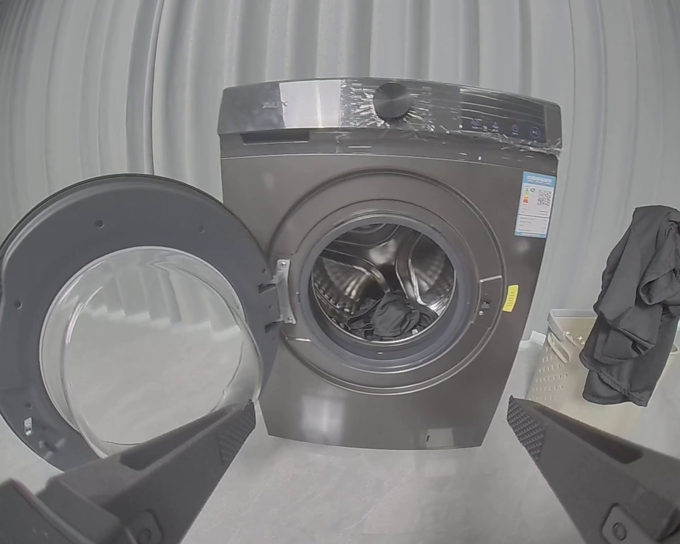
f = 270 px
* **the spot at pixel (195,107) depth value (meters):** 0.897
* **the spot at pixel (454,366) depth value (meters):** 0.518
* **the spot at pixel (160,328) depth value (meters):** 0.332
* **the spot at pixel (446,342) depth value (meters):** 0.503
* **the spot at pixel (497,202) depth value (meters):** 0.391
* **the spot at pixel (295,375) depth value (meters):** 0.583
